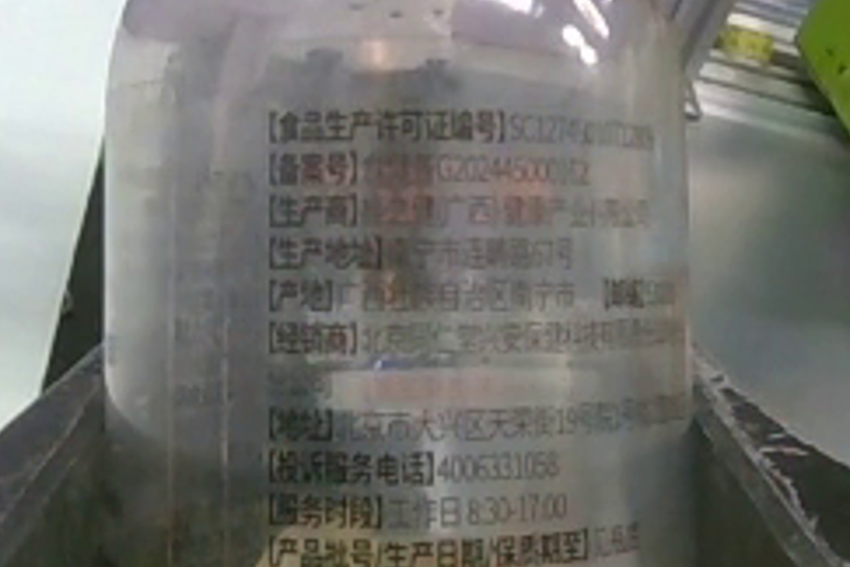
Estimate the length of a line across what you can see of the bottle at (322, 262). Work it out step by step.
Actual span ≈ 4.9 cm
Edge pixels: (106, 264), (687, 260)
Span in pixels = √((687 − 106)² + (264 − 260)²) = 581 px
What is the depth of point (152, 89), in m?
0.11
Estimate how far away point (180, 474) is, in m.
0.11
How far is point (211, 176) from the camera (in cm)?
10.7
